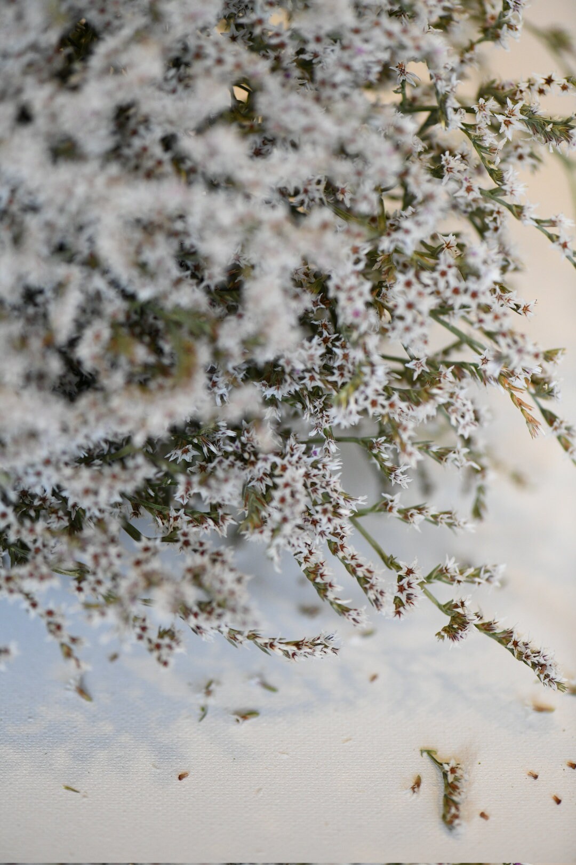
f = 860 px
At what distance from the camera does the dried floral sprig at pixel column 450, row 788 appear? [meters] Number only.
0.262

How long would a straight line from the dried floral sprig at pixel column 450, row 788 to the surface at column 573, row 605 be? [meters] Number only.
0.082

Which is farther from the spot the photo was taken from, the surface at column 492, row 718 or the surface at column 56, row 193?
surface at column 492, row 718

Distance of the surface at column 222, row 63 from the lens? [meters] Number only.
0.200

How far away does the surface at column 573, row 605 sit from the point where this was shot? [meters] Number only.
0.305

